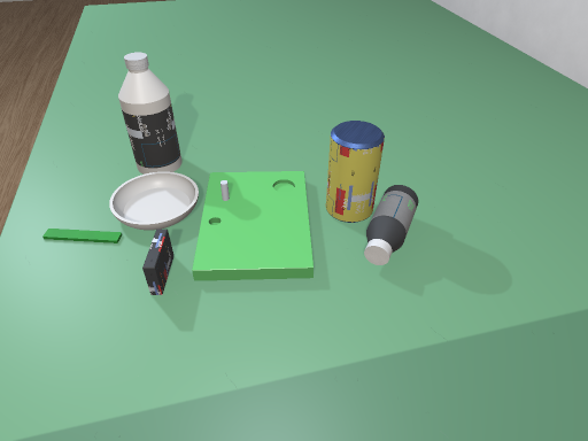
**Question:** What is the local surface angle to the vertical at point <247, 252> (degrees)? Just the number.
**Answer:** 90

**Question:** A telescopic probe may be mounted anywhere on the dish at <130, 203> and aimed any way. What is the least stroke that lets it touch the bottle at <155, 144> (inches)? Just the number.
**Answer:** 0.8

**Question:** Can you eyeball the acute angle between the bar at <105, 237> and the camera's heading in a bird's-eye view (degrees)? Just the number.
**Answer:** 86

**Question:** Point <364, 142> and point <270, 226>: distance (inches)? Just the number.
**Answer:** 6.2

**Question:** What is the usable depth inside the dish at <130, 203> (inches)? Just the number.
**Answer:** 0.7

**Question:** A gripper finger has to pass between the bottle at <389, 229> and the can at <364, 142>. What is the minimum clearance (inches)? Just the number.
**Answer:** 0.3

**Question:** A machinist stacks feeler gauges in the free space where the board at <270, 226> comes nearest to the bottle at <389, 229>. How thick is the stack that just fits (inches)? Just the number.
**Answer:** 2.4

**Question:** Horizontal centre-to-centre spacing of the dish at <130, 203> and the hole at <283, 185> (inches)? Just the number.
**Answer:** 7.0

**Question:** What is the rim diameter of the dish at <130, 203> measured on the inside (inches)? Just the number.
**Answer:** 4.3

